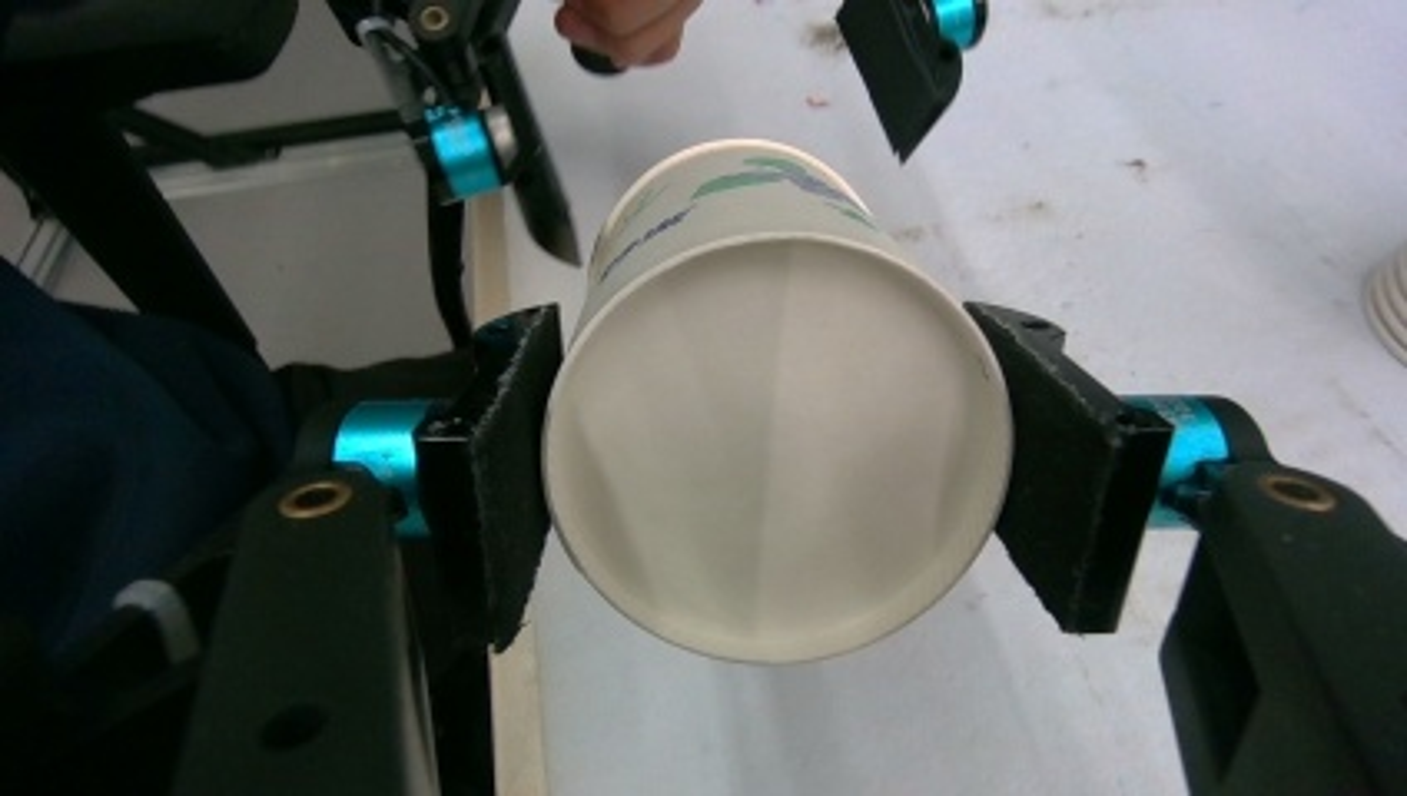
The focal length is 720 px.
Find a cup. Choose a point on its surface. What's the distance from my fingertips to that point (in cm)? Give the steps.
Where the fingertips would meet: at (760, 439), depth ~ 11.2 cm
Cup: at (781, 432), depth ~ 8.3 cm
Forward = object depth - fingertip depth = 8.3 - 11.2 = -2.9 cm
Right of the fingertips ~ 0.0 cm
Down from the fingertips ~ -0.2 cm
Total distance = sqrt(forward**2 + right**2 + down**2) = sqrt((-2.9)**2 + 0.0**2 + (-0.2)**2) = 2.9 cm
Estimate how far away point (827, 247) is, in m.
0.077
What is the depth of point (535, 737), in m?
0.188
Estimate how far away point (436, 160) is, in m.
0.135
